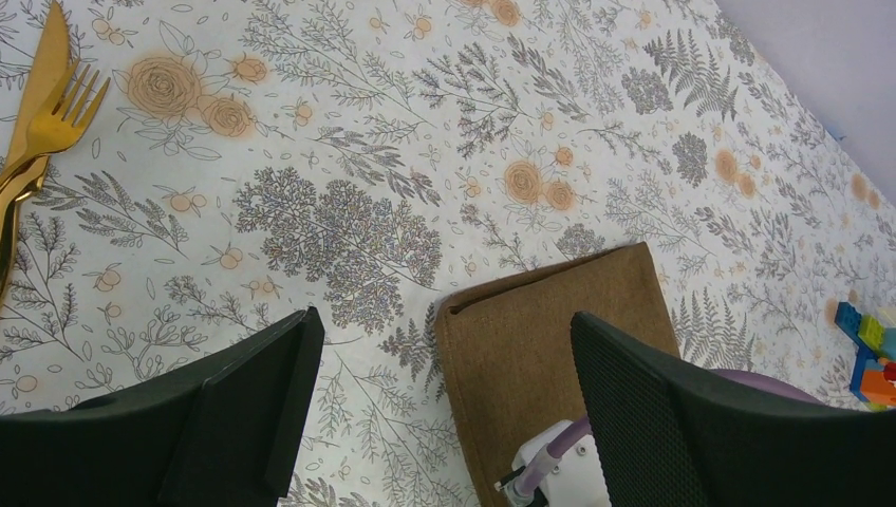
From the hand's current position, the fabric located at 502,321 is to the right.
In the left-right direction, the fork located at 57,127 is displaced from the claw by 23 cm left.
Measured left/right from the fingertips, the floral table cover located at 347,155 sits 8 cm left.
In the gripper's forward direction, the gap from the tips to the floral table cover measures 20 cm.
